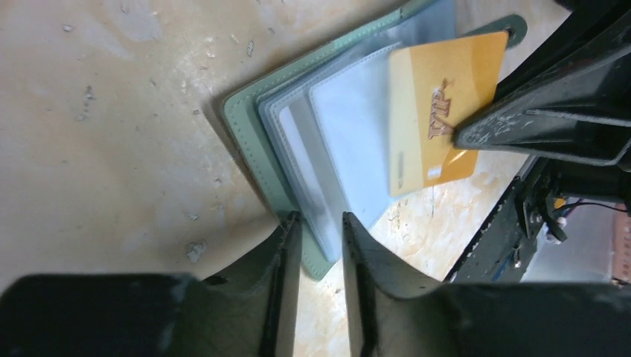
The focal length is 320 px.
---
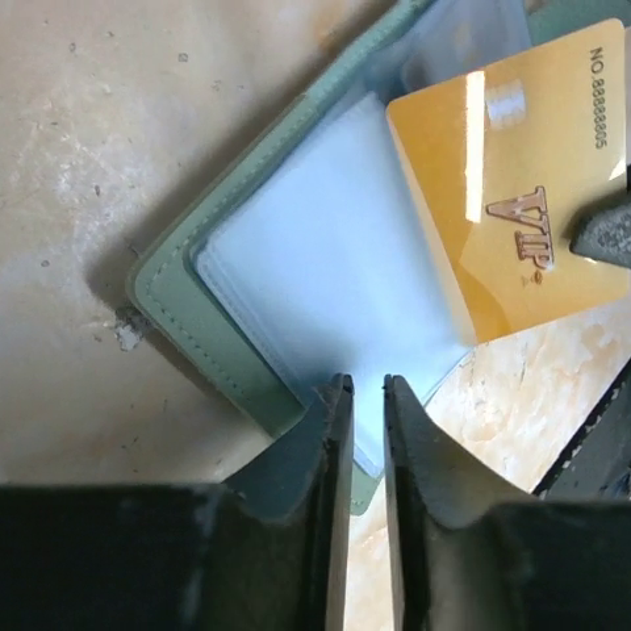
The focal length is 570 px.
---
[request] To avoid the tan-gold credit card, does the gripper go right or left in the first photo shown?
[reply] left
